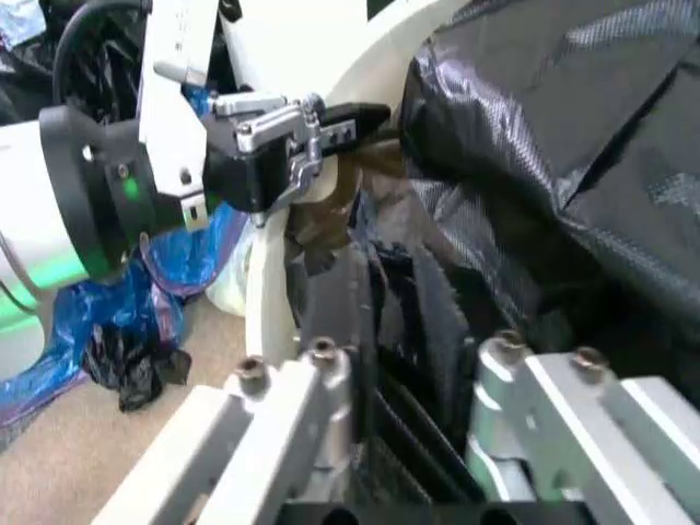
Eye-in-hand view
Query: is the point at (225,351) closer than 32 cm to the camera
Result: No
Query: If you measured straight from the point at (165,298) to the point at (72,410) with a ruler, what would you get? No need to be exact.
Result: Between the point at (165,298) and the point at (72,410), the distance is 19 cm.
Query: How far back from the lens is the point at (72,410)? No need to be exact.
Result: The point at (72,410) sits 57 cm from the camera.
